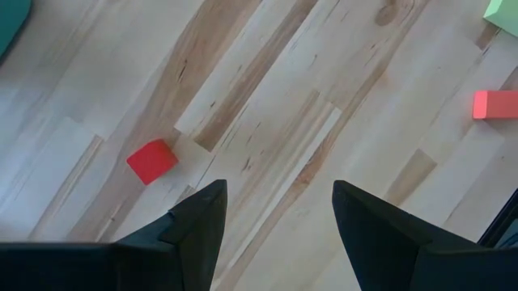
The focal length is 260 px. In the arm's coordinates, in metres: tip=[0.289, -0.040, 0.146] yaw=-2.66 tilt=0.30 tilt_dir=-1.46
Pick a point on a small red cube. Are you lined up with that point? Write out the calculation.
Small red cube: pixel (152, 159)
Where the gripper would land: (254, 155)
Error right in the picture ≈ -0.091 m
Error up in the picture ≈ 0.001 m
Picture right, in the arm's axes = (cos(yaw), sin(yaw)) = (cos(-2.66), sin(-2.66)) = (-0.886, -0.463)
Picture up, in the arm's axes = (-sin(yaw), cos(yaw)) = (0.463, -0.886)
Move = error right × picture right + error up × picture up = -0.091 × (-0.886, -0.463) + 0.001 × (0.463, -0.886) = (0.081, 0.041) m
Target = tip + move = (0.289, -0.040) + (0.081, 0.041) = (0.370, 0.001) m
Length of the move = √(0.081² + 0.041²) = 0.091 m
Lined up (within 0.02 m)? 0.091 ≥ 0.02, so no
